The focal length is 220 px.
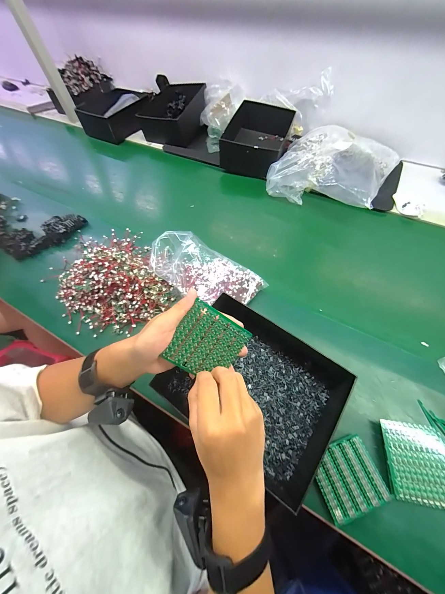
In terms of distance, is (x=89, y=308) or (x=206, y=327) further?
(x=89, y=308)

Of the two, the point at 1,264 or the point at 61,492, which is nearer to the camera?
the point at 61,492

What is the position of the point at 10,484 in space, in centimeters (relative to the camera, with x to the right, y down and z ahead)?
(-18.9, 16.6, 19.3)

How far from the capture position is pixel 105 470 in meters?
0.310

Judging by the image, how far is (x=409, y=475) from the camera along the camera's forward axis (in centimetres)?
30.6

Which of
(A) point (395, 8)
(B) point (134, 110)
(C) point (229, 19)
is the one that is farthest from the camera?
(B) point (134, 110)

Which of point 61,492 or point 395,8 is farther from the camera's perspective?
point 395,8

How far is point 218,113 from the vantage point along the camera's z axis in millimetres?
769

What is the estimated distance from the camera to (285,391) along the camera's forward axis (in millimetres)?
342

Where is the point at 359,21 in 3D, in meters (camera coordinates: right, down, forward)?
(0.377, -0.754, 0.597)

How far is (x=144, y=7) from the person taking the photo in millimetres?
770

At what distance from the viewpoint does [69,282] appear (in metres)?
0.503

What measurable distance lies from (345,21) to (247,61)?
13.00 inches

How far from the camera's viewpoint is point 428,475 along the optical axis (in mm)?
307

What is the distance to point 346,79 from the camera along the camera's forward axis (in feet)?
2.302

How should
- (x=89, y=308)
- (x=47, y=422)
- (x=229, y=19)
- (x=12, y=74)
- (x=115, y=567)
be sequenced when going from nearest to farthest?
1. (x=115, y=567)
2. (x=47, y=422)
3. (x=89, y=308)
4. (x=229, y=19)
5. (x=12, y=74)

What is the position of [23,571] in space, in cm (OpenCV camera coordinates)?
(-14.6, 20.1, 16.0)

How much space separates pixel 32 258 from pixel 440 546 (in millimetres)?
920

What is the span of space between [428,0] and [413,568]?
3.747ft

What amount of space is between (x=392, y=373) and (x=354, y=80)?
89.5 centimetres

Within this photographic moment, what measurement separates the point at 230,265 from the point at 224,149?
437 millimetres

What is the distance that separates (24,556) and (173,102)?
1208 mm

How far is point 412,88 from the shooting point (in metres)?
0.672
